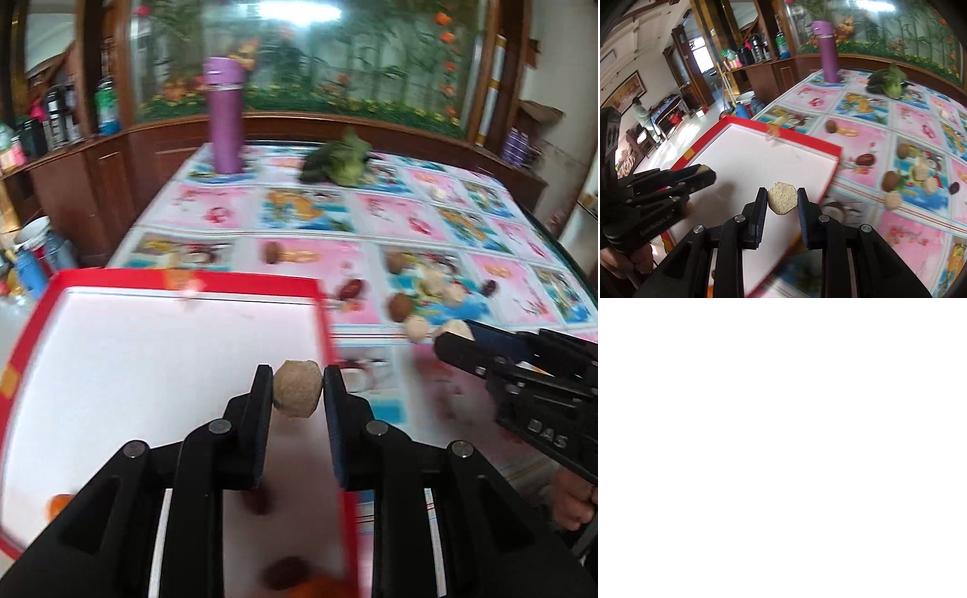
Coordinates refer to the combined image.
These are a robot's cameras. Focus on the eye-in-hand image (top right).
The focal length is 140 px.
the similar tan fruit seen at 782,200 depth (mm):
115
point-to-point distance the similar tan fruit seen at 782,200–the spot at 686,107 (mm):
3923
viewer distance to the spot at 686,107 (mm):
2888
